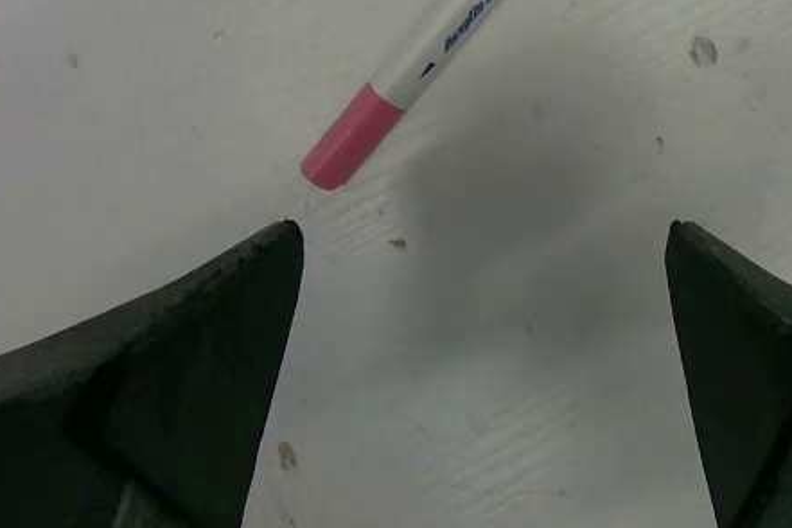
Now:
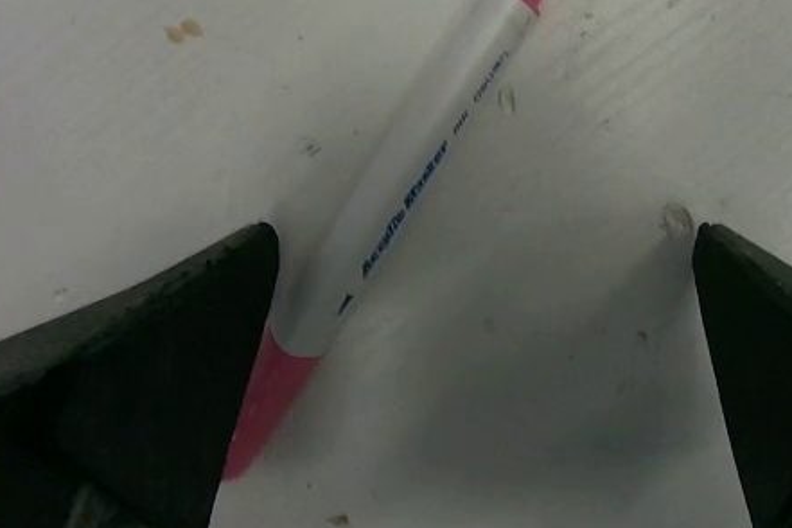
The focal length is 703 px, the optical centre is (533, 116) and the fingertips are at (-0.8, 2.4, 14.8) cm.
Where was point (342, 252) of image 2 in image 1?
[430, 30]
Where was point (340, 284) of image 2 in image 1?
[426, 54]
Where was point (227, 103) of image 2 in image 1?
out of view
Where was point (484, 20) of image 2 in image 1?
out of view
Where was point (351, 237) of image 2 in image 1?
[439, 20]
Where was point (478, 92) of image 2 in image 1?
out of view
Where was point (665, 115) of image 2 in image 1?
out of view
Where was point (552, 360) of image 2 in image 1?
[584, 147]
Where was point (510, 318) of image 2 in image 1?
[556, 108]
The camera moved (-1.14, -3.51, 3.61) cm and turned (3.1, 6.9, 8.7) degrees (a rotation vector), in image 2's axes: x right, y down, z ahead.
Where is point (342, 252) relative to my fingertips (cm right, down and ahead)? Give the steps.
Match in image 1: (430, 30)
Lens distortion: small
With the camera's turn undone = (430, 30) rotated by (-3.1, -6.9, -8.7) degrees = (333, 90)
Shift in y = 90 - 252 = -162 px
Pixels from centre = 90 - 116 = -26 px
Depth = (focal length * move down - pixels from centre * move ahead) / shift = (703 * (-3.51) - (-26) * 3.61) / (-162) = (-2467.53 - (-93.86)) / (-162) = -2373.67 / (-162) = 14.7 cm
Right of the camera = (x - centre x) * depth / focal length = (342 - 533) * 14.7 / 703 = -4.0 cm
Down from the camera = (y - centre y) * depth / focal length = (252 - 116) * 14.7 / 703 = 2.8 cm
Offset = (right, down, depth) - fingertips = (-4.0, 2.8, 14.7) - (-0.8, 2.4, 14.8) = (-3.2, 0.4, -0.1) cm
Is that point where the fingertips would close? maybe
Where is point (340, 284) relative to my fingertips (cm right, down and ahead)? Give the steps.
Match in image 1: (426, 54)
Lens distortion: small
With the camera's turn undone = (426, 54) rotated by (-3.1, -6.9, -8.7) degrees = (333, 115)
Shift in y = 115 - 284 = -169 px
Pixels from centre = 115 - 116 = -1 px
Depth = (focal length * move down - pixels from centre * move ahead) / shift = (703 * (-3.51) - (-1) * 3.61) / (-169) = (-2467.53 - (-3.61)) / (-169) = -2463.92 / (-169) = 14.6 cm
Right of the camera = (x - centre x) * depth / focal length = (340 - 533) * 14.6 / 703 = -4.0 cm
Down from the camera = (y - centre y) * depth / focal length = (284 - 116) * 14.6 / 703 = 3.5 cm
Offset = (right, down, depth) - fingertips = (-4.0, 3.5, 14.6) - (-0.8, 2.4, 14.8) = (-3.2, 1.1, -0.2) cm
Is that point where the fingertips would close? maybe
